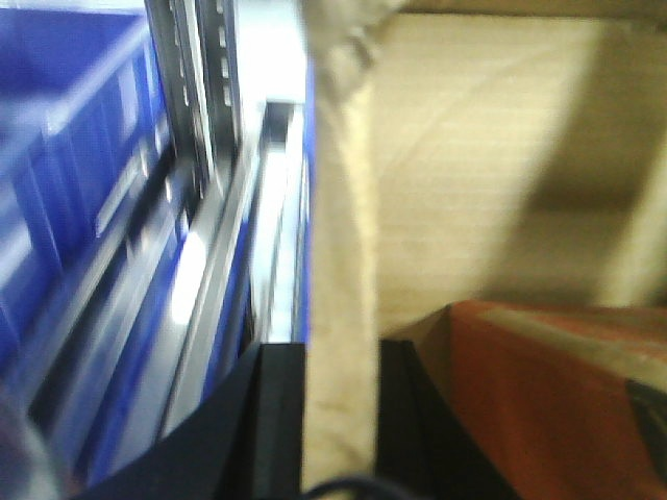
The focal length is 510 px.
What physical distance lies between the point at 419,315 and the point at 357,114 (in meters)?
0.196

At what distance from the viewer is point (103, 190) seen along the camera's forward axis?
2.240ft

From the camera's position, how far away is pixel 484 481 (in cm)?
6.9

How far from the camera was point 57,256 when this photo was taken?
58.6 centimetres

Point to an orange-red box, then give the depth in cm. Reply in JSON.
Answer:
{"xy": [542, 396], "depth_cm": 18.4}

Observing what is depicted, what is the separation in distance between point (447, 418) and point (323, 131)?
0.050 m

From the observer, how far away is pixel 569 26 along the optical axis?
234 mm

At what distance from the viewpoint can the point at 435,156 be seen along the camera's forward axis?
24.4 cm

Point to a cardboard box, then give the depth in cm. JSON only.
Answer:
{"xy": [490, 156], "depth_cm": 24.3}

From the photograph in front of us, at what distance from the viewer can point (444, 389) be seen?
0.257m

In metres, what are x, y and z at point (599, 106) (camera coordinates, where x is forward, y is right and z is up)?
(0.244, 0.131, 0.057)

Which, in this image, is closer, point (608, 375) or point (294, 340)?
point (608, 375)

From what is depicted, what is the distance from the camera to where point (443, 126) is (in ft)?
0.794

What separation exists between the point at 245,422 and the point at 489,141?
0.196 m

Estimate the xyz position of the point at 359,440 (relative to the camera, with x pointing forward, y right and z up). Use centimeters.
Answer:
(7.4, 0.6, -3.1)

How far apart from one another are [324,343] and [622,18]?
0.232 meters

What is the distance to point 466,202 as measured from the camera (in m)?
0.246

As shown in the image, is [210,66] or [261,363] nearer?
[261,363]

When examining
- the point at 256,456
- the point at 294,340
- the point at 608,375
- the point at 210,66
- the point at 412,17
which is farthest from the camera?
the point at 210,66
